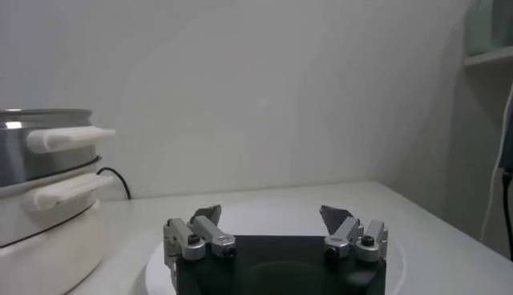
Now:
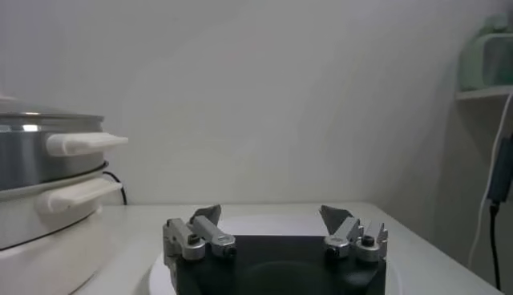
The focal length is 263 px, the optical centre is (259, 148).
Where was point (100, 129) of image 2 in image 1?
[89, 123]
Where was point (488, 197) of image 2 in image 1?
[500, 166]
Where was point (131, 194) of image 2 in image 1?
[133, 187]
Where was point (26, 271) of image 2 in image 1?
[21, 269]
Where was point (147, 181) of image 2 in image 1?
[148, 174]
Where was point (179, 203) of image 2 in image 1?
[182, 193]
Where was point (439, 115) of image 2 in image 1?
[445, 84]
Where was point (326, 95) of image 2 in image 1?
[324, 72]
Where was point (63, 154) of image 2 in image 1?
[46, 150]
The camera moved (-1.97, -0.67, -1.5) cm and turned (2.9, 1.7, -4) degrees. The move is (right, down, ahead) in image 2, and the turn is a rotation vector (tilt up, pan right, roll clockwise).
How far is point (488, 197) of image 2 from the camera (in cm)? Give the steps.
In image 1: (500, 166)
Lens distortion: small
Corrected for the turn = (500, 166) rotated by (-2.9, -1.7, 4) degrees = (485, 195)
Disparity in x = 485 - 488 = -3 px, too small to triangulate
Depth by eye ≈ 51.1 cm
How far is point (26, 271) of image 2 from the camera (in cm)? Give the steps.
In image 1: (21, 269)
Lens distortion: small
Corrected for the turn = (21, 269) rotated by (-2.9, -1.7, 4) degrees = (-8, 271)
Disparity in x = -8 - 26 = -34 px
Pixels from centre = -8 - 259 = -267 px
Depth = (focal length × move right - pixels from centre × move ahead) / disparity = (263 × (-1.97) - (-267) × (-1.5)) / (-34) = (-518.11 - 400.5) / (-34) = -918.61 / (-34) = 27.0 cm
